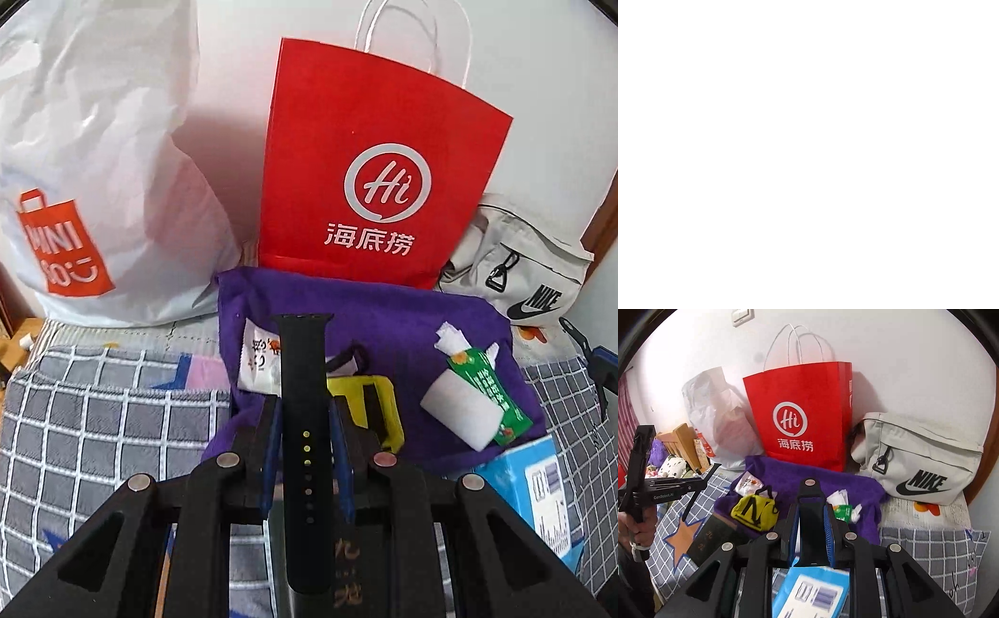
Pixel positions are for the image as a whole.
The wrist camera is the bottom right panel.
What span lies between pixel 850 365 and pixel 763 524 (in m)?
0.385

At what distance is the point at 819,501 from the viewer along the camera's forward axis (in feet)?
0.382

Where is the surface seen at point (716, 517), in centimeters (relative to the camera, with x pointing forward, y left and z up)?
(24.1, 19.1, -9.5)

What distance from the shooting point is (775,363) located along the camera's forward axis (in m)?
0.329

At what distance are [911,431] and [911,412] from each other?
0.122 meters

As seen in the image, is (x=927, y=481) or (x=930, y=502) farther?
(x=930, y=502)

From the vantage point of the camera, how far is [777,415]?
310mm

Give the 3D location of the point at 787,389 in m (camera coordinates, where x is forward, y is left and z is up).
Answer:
(0.259, 0.047, 0.162)

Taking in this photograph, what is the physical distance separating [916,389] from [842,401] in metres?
0.210

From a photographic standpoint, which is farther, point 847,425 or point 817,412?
point 847,425

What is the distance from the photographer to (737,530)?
0.766 feet

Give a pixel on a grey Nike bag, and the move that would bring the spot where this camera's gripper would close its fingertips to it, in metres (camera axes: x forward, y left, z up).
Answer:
(920,456), offset (0.101, -0.215, 0.064)

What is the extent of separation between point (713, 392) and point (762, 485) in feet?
0.912

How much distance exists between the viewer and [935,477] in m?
0.225

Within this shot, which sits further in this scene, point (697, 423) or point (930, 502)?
point (697, 423)

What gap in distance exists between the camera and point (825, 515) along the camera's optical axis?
10.3 cm

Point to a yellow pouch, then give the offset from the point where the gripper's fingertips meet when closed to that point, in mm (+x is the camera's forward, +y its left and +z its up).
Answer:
(755, 511), offset (169, 125, -53)

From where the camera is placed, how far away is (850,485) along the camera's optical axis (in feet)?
1.065

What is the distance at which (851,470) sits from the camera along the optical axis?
38.7cm
